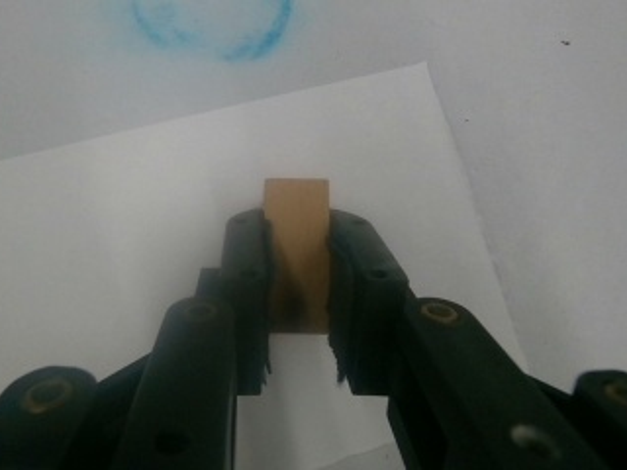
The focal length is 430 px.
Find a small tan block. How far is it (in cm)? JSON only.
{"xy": [296, 230], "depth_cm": 9.6}
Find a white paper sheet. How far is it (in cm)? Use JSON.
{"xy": [89, 243], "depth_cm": 11.6}
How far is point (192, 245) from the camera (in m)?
0.118
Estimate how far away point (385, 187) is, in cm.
12.4
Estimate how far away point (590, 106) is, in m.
0.132
